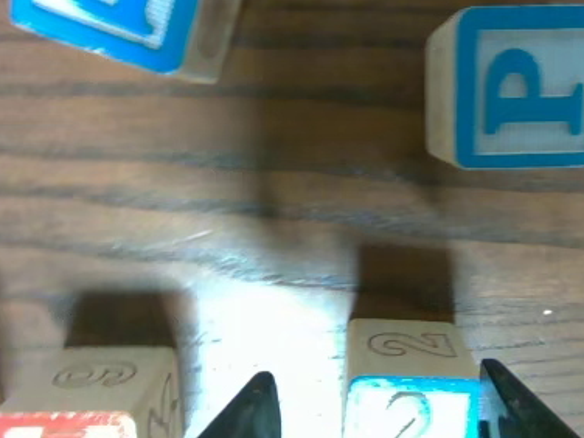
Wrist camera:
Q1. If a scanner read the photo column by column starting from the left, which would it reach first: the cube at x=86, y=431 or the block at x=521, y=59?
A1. The cube.

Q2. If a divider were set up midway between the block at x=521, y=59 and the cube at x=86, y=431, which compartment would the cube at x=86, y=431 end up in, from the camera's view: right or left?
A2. Left.

